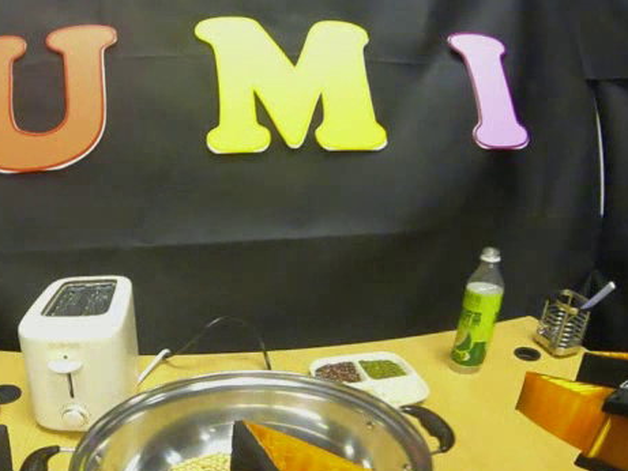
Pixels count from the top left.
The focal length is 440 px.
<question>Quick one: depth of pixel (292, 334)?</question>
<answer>0.789 m</answer>
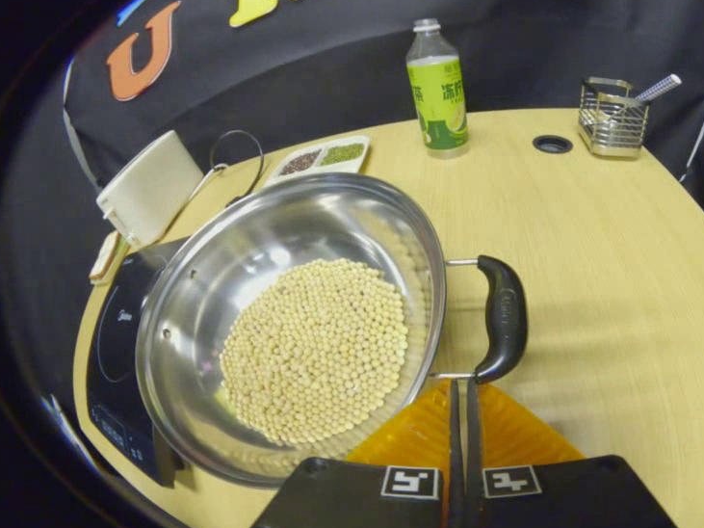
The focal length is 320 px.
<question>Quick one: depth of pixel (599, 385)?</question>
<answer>0.136 m</answer>
